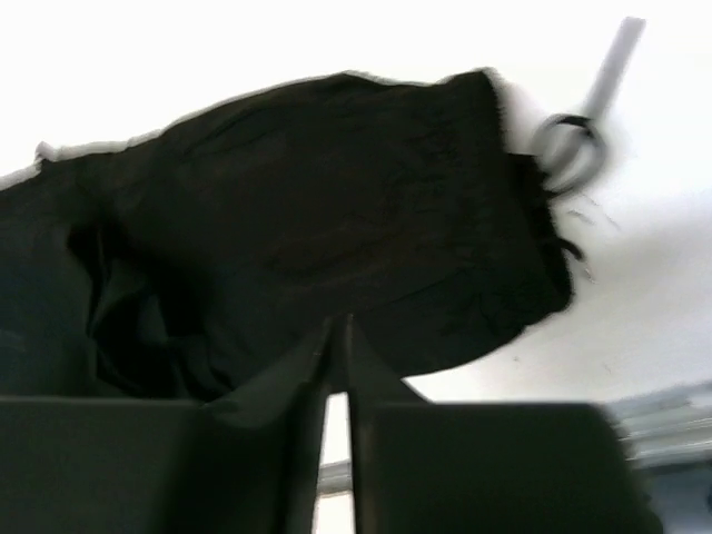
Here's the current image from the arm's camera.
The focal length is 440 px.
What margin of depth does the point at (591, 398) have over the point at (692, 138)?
roughly 7 centimetres
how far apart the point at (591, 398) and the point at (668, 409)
roughly 4 centimetres
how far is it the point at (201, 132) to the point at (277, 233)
roughly 9 centimetres
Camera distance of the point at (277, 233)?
roughly 31 centimetres
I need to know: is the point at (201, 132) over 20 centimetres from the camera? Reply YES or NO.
YES
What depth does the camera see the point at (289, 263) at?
roughly 31 centimetres
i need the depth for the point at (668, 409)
roughly 28 centimetres
